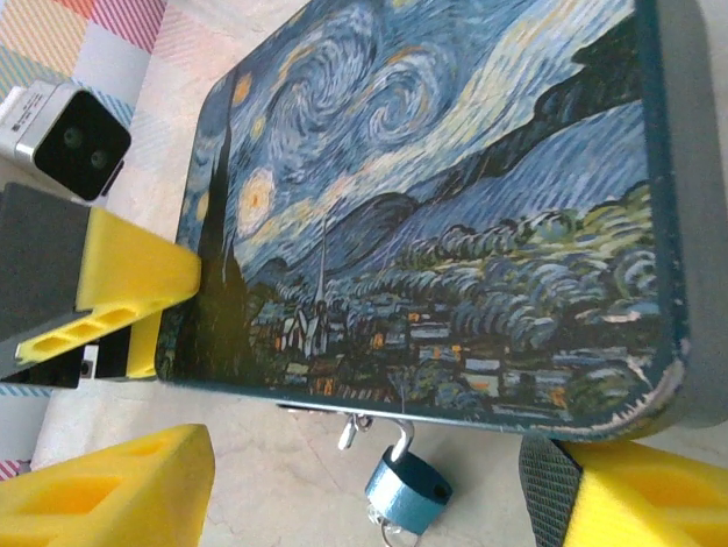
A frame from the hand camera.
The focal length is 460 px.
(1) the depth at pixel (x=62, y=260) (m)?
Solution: approximately 0.14 m
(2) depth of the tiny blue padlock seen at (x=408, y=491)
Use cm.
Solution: approximately 14 cm
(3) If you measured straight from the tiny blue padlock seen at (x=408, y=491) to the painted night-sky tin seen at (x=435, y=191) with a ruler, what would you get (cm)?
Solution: approximately 10 cm
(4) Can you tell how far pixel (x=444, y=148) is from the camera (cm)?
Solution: approximately 9 cm
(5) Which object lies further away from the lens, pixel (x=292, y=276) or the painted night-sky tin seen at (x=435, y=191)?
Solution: pixel (x=292, y=276)
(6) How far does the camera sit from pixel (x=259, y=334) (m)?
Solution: approximately 0.13 m
